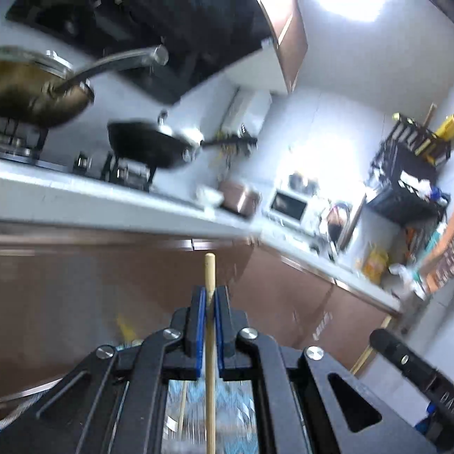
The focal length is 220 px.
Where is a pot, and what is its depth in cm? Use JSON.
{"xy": [243, 200], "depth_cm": 140.0}
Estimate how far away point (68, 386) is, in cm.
4.6
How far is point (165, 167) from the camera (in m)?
0.632
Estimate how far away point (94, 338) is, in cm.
34.3
